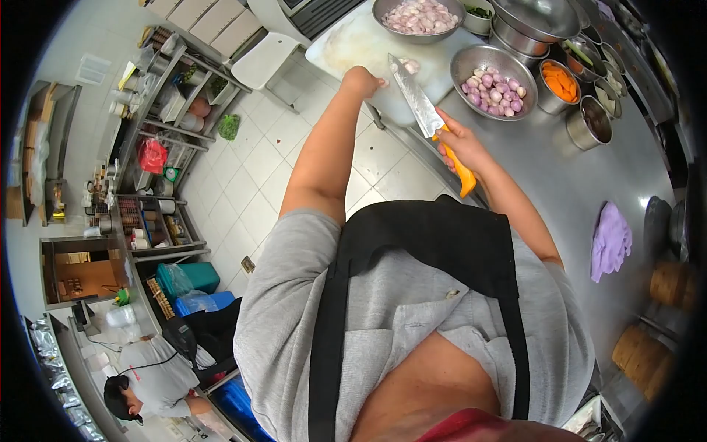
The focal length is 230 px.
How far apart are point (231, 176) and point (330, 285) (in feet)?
5.97

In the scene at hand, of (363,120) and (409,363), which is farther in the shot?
(363,120)

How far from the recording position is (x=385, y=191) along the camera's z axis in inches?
52.03

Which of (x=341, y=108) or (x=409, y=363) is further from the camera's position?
(x=341, y=108)

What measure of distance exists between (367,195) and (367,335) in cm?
123.3

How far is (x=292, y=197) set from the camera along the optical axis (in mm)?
325

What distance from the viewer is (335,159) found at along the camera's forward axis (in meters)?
0.34

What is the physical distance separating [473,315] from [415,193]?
1.15 metres

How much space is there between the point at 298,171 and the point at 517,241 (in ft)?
1.03

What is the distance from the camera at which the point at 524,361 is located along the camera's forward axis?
116 millimetres

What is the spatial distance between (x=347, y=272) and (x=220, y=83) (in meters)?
2.10

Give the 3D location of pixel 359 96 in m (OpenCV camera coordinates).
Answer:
(0.007, -0.212, 0.368)

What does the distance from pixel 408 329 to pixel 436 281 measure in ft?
0.22

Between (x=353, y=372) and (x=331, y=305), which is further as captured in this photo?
(x=331, y=305)

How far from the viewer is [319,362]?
5.38 inches

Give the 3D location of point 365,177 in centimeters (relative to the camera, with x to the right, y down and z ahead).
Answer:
(6.3, -22.1, 134.9)

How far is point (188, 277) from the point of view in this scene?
1200 millimetres

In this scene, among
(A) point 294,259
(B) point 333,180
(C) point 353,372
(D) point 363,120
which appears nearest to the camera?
(C) point 353,372

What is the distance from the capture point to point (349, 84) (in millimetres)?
369

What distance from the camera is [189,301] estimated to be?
112.8cm

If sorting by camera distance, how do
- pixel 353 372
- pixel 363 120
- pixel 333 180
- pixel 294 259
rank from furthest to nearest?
pixel 363 120, pixel 333 180, pixel 294 259, pixel 353 372

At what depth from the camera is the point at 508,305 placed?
15.6 cm

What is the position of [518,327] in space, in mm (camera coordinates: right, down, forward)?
(140, 96, 139)
